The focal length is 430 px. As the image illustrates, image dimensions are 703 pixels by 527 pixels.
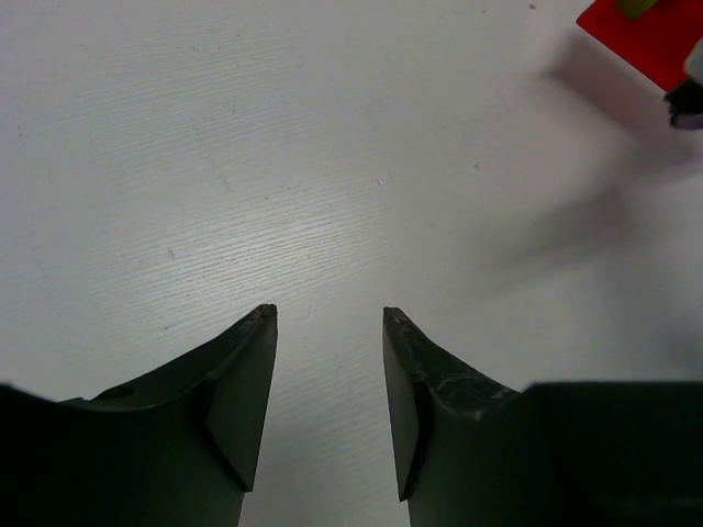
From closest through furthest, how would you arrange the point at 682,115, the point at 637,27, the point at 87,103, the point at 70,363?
the point at 682,115, the point at 70,363, the point at 87,103, the point at 637,27

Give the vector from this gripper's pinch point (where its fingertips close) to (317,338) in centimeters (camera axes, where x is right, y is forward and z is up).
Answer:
(-1.3, 16.4, -3.5)

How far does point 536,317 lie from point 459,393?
0.32m

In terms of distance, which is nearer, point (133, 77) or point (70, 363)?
point (70, 363)

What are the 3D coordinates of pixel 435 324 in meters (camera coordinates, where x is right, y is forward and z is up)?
(0.072, 0.335, -0.044)

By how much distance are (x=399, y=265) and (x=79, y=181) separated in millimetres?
238

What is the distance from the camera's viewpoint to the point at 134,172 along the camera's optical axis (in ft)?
1.01

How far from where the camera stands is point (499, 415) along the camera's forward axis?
43 millimetres

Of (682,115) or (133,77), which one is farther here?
(133,77)

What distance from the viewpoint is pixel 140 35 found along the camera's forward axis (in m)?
0.33

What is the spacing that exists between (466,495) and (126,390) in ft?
0.20

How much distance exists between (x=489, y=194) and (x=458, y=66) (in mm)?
122

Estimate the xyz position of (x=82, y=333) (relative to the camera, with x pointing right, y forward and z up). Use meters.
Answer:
(-0.171, 0.281, -0.043)

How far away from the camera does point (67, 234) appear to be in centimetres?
29.0

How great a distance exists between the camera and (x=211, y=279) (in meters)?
0.30

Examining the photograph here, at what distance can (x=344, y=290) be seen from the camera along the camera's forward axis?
324 millimetres

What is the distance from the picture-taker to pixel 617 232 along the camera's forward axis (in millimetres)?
389

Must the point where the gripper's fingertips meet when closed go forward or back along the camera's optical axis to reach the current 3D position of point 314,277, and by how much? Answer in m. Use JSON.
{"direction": "forward", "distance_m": 0.172}

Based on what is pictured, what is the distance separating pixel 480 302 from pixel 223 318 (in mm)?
200

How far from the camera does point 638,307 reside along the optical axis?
379mm

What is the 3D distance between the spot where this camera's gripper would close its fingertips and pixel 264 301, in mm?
169

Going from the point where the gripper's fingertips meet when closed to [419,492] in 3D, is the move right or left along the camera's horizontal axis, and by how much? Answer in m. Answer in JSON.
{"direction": "right", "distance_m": 0.020}

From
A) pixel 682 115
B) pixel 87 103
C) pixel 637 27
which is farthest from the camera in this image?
pixel 637 27

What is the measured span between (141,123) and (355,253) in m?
0.18

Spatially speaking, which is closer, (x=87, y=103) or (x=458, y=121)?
(x=87, y=103)

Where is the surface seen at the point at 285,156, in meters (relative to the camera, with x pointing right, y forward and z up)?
(-0.045, 0.334, 0.086)

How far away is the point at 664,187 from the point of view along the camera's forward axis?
41.1 cm
